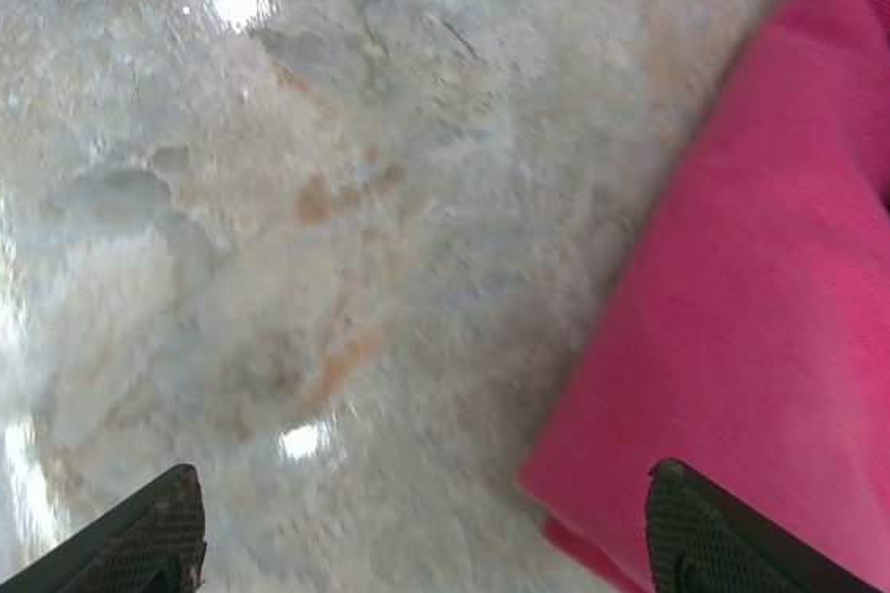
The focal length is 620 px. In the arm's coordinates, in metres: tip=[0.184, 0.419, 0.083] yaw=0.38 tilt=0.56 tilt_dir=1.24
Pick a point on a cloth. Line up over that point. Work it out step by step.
Cloth: pixel (748, 354)
Where the gripper would land: (319, 395)
Offset right in the image ≈ 0.095 m
Offset up in the image ≈ 0.012 m
Image right, in the arm's axes = (cos(yaw), sin(yaw)) = (cos(0.38), sin(0.38)) = (0.929, 0.371)
Image up, in the arm's axes = (-sin(yaw), cos(yaw)) = (-0.371, 0.929)
Move = offset right × image right + offset up × image up = 0.095 × (0.929, 0.371) + 0.012 × (-0.371, 0.929) = (0.084, 0.046) m
Target = tip + move = (0.184, 0.419) + (0.084, 0.046) = (0.268, 0.465) m
Length of the move = √(0.084² + 0.046²) = 0.096 m
Lined up before the move (within 0.02 m)? 0.096 ≥ 0.02, so no
